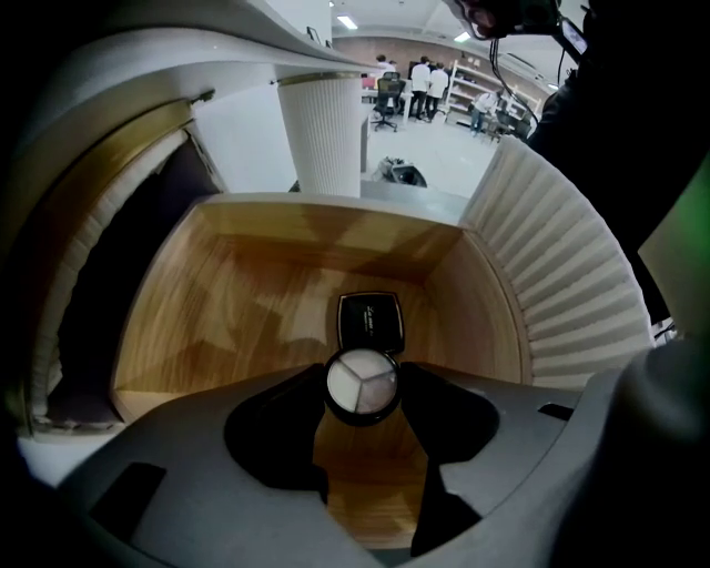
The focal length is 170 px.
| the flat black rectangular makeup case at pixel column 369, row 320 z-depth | 17.6 centimeters |
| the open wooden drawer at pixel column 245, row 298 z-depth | 19.1 centimeters |
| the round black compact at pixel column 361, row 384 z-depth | 9.0 centimeters |
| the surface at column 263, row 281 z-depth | 20.4 centimeters |
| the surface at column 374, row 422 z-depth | 8.1 centimeters |
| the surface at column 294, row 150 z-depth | 52.9 centimeters |
